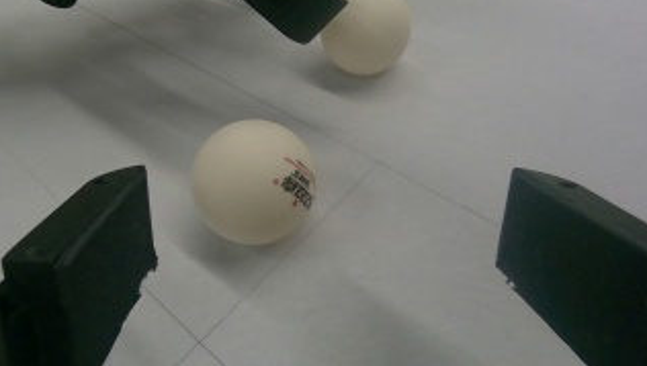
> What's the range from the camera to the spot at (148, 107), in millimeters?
201mm
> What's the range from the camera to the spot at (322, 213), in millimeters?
161mm
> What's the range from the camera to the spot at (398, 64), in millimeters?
218mm
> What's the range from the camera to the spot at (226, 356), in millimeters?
129mm
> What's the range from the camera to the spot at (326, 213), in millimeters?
161mm
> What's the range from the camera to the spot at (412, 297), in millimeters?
141mm
